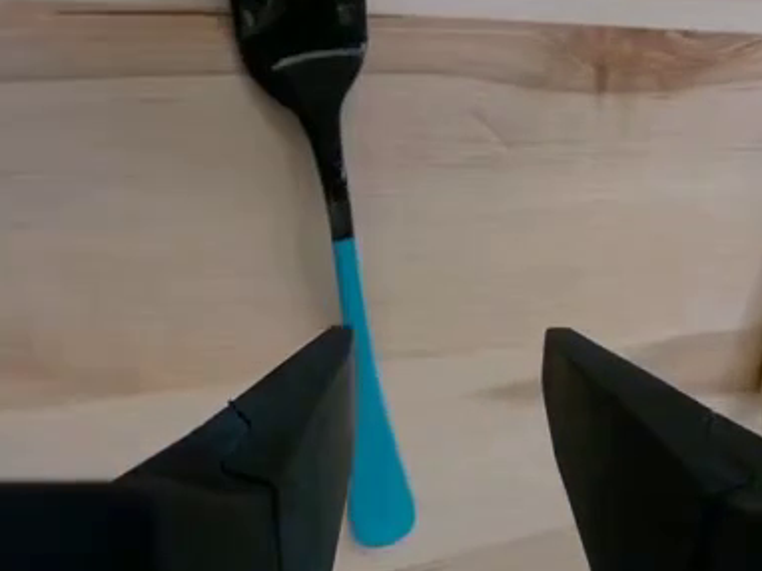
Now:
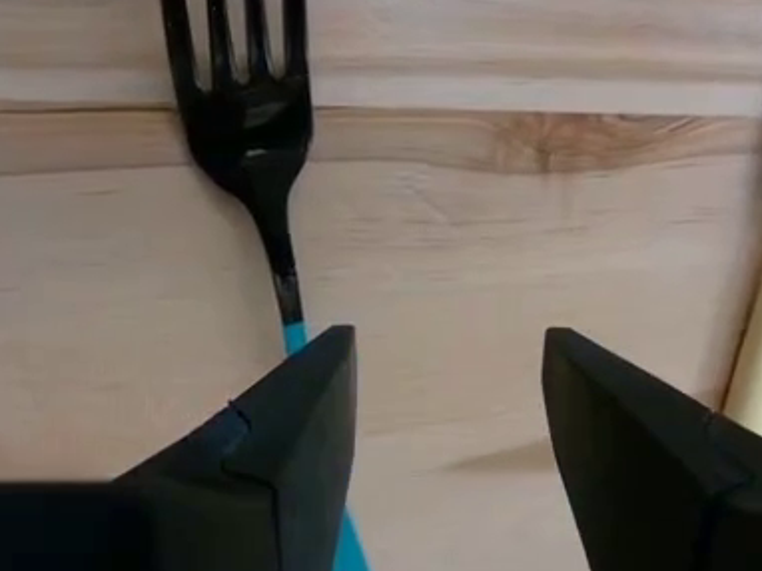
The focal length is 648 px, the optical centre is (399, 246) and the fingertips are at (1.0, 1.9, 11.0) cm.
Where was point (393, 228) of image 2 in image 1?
[446, 146]
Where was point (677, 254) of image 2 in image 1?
[735, 183]
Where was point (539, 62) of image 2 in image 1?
out of view
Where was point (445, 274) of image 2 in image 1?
[495, 196]
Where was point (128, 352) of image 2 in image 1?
[183, 267]
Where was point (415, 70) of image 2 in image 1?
out of view
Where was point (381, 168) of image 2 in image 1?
[435, 82]
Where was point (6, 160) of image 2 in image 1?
[62, 64]
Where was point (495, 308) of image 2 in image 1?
[543, 233]
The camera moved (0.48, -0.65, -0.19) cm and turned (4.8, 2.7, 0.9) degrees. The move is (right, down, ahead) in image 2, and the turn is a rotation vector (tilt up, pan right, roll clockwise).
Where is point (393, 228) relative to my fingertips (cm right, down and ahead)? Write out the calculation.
In image 1: (446, 146)
Lens distortion: small
With the camera's turn undone = (446, 146) rotated by (-4.8, -2.7, -0.9) degrees = (414, 201)
Parallax in y = 201 - 228 = -27 px
Pixels from centre = 201 - 246 = -45 px
Depth = (focal length * move down - pixels from centre * move ahead) / parallax = (648 * (-0.65) - (-45) * (-0.19)) / (-27) = (-421.2 - 8.55) / (-27) = -429.75 / (-27) = 15.9 cm
Right of the camera = (x - centre x) * depth / focal length = (393 - 399) * 15.9 / 648 = -0.1 cm
Down from the camera = (y - centre y) * depth / focal length = (228 - 246) * 15.9 / 648 = -0.4 cm
Offset = (right, down, depth) - fingertips = (-0.1, -0.4, 15.9) - (1.0, 1.9, 11.0) = (-1.1, -2.3, 4.9) cm
Between the fingers? no
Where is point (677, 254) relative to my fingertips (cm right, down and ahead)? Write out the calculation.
In image 1: (735, 183)
Lens distortion: small
With the camera's turn undone = (735, 183) rotated by (-4.8, -2.7, -0.9) degrees = (695, 233)
Parallax in y = 233 - 254 = -21 px
Pixels from centre = 233 - 246 = -13 px
Depth = (focal length * move down - pixels from centre * move ahead) / parallax = (648 * (-0.65) - (-13) * (-0.19)) / (-21) = (-421.2 - 2.47) / (-21) = -423.67 / (-21) = 20.2 cm
Right of the camera = (x - centre x) * depth / focal length = (677 - 399) * 20.2 / 648 = 8.7 cm
Down from the camera = (y - centre y) * depth / focal length = (254 - 246) * 20.2 / 648 = 0.2 cm
Offset = (right, down, depth) - fingertips = (8.7, 0.2, 20.2) - (1.0, 1.9, 11.0) = (7.7, -1.7, 9.2) cm
Between the fingers? no
